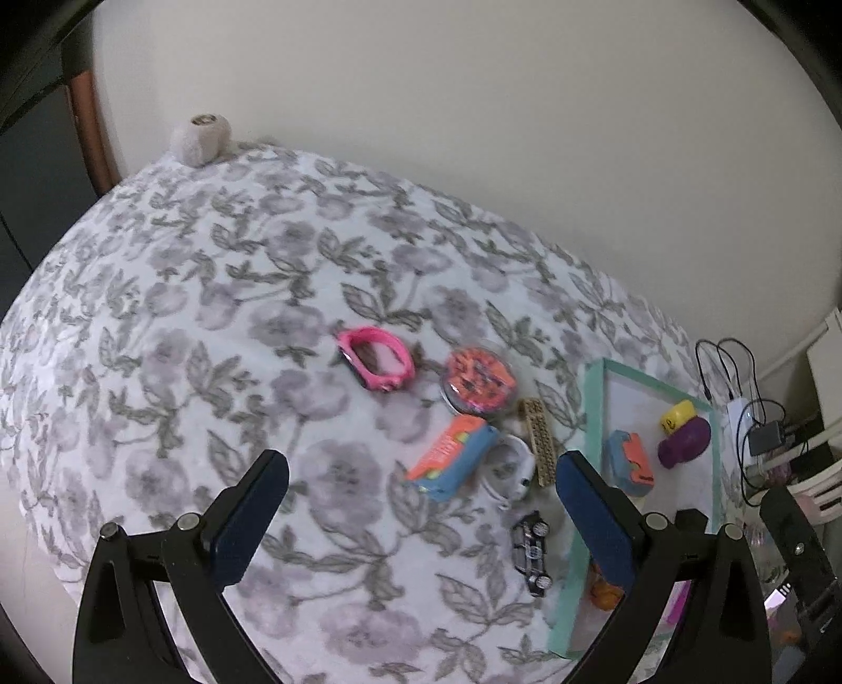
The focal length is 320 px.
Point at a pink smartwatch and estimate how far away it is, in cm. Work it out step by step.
Location: (361, 335)
Edges: (358, 328), (398, 388)
Apparent size = √((398 − 358)² + (388 − 328)²) = 72 px
Physical size ≈ 6.3 cm
Depth = focal length × physical size / apparent size = 320 × 6.3 / 72 = 28.0 cm
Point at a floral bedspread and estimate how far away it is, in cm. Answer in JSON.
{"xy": [168, 345], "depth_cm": 24.8}
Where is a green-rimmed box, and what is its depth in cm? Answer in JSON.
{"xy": [627, 400], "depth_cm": 30.7}
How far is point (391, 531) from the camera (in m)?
0.22
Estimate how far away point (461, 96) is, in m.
0.33
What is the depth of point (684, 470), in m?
0.28
